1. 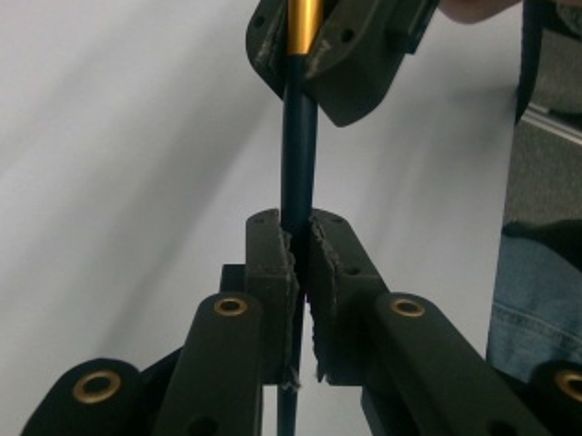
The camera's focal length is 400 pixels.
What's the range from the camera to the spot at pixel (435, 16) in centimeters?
33.6 cm
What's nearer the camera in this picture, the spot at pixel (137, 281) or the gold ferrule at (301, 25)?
the gold ferrule at (301, 25)
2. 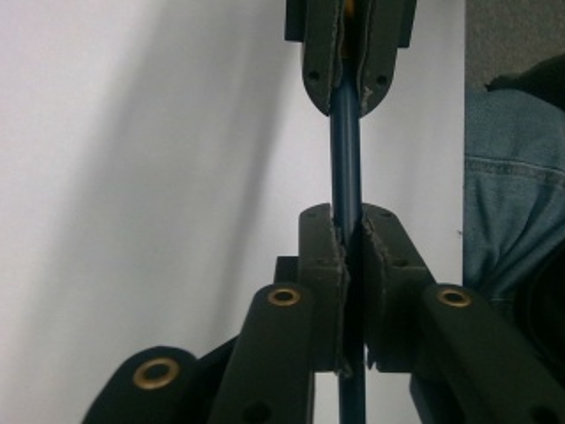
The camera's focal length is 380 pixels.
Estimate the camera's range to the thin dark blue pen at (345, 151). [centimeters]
9.0 cm
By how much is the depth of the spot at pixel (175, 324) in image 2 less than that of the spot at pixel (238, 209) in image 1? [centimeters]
4.2 cm
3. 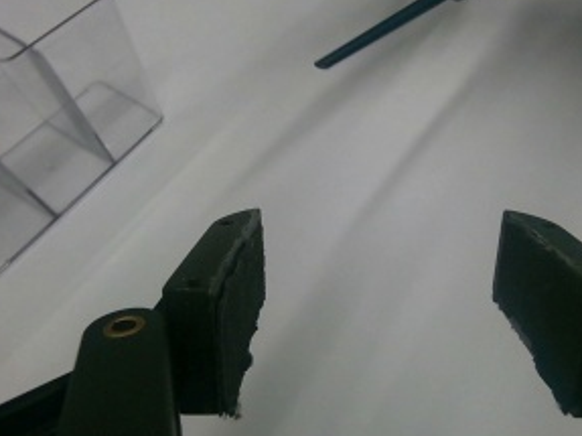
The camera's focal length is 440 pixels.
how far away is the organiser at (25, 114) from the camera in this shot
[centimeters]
20.0 cm
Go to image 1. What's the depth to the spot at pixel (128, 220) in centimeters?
20.4 cm
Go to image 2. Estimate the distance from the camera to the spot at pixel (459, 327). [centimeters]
6.0 cm
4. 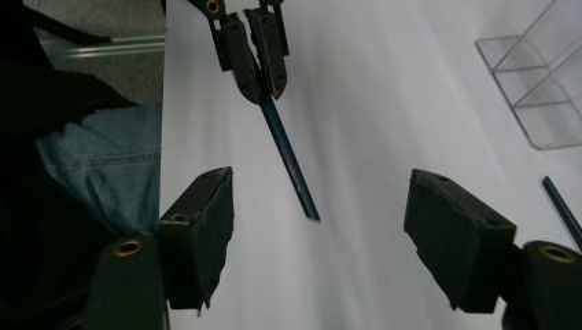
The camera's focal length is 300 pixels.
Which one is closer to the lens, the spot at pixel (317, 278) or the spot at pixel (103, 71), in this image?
the spot at pixel (317, 278)
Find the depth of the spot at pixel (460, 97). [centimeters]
26.6 cm
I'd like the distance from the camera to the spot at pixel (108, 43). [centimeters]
110.0 cm
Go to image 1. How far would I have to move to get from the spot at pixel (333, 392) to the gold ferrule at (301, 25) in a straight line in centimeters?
16.4 cm
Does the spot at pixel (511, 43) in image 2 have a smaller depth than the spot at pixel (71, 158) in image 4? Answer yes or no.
no
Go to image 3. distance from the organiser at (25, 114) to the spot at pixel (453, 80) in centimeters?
24.3 cm
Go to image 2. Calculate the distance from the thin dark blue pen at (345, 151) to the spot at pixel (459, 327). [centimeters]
4.7 cm
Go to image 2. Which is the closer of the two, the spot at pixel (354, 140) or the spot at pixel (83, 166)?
the spot at pixel (354, 140)
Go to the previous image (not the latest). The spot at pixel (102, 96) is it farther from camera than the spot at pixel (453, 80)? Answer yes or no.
no
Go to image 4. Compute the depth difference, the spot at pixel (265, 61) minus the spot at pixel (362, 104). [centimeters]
-12.2 cm
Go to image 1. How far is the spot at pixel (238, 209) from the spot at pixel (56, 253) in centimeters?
9.5 cm
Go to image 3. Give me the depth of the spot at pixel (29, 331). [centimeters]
22.1 cm
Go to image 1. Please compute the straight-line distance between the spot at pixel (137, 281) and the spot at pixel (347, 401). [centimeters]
11.5 cm
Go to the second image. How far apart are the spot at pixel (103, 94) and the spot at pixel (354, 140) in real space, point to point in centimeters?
17.5 cm
